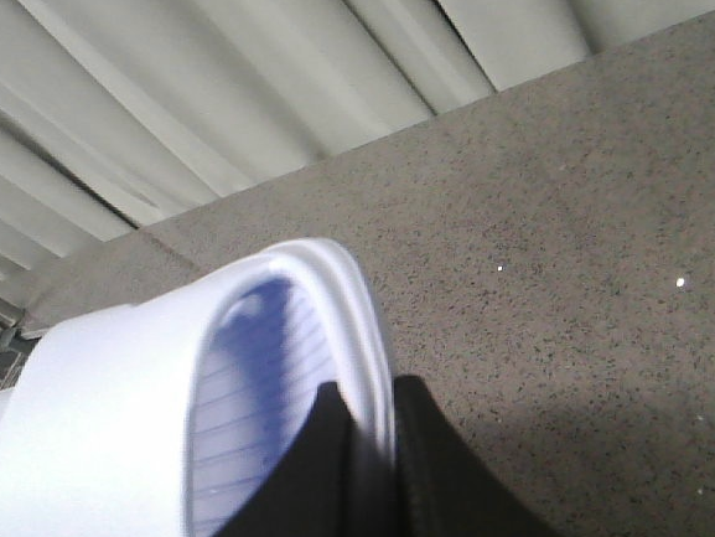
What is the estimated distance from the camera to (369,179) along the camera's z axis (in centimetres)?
66.6

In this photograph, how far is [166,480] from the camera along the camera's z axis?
126 mm

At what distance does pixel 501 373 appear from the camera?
0.407 meters

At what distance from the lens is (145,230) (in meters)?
1.016

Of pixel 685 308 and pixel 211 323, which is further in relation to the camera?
pixel 685 308

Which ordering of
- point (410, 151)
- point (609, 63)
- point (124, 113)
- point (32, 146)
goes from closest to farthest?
point (609, 63) → point (410, 151) → point (124, 113) → point (32, 146)

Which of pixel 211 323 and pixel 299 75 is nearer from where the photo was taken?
pixel 211 323

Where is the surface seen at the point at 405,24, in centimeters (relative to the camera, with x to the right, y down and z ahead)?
(4.6, -23.2, 57.5)

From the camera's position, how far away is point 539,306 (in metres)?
0.419

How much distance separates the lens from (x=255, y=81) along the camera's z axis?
71.5 cm

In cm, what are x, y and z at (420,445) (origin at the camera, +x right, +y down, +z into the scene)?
(0.9, 2.5, 8.7)

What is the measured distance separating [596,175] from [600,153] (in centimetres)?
2.3

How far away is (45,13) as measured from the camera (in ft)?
2.167

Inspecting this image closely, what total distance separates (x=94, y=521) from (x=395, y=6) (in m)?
0.528

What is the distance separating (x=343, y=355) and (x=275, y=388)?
0.054 metres

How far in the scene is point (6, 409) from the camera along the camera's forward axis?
0.163 meters

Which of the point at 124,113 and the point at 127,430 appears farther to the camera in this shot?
the point at 124,113

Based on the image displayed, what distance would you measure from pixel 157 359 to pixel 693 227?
35.5cm

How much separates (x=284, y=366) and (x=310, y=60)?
0.553 meters

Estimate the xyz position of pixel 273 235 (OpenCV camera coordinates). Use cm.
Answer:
(-10.1, -4.0, 72.9)

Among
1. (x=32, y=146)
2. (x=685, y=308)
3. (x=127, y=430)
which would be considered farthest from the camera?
(x=32, y=146)

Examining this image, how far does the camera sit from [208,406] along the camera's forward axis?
0.506 feet

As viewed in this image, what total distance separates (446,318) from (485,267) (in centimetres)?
5.1
